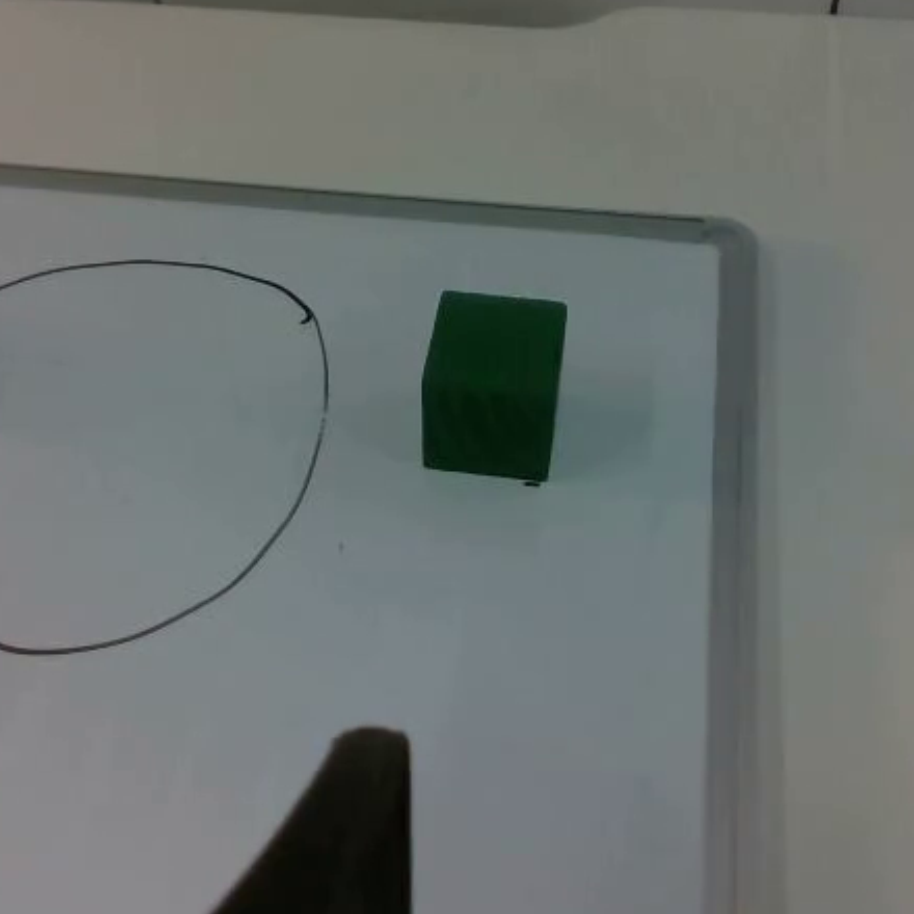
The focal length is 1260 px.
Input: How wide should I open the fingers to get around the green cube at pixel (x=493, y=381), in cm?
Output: Best guess: 4.9 centimetres.
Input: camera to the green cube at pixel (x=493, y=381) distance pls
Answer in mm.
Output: Roughly 451 millimetres from the viewpoint.
